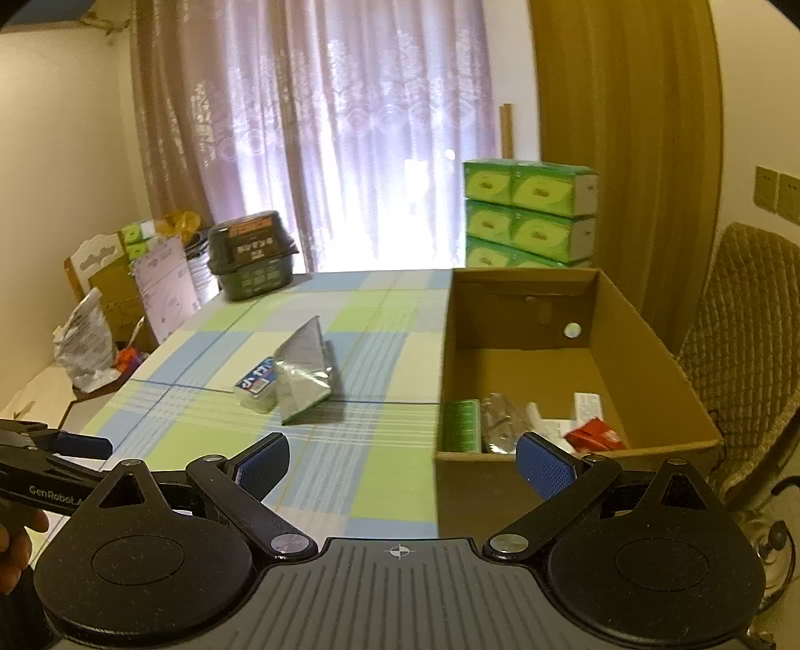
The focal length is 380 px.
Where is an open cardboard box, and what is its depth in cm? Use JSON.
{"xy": [645, 344], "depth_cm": 32.6}
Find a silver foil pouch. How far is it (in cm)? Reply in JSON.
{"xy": [303, 377], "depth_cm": 46.1}
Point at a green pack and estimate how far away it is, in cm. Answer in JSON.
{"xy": [460, 425], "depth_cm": 31.9}
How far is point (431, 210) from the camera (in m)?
1.588
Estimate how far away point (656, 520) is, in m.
0.054
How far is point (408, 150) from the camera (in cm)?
146.1
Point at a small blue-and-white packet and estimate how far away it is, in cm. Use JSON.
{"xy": [256, 383], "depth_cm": 48.3}
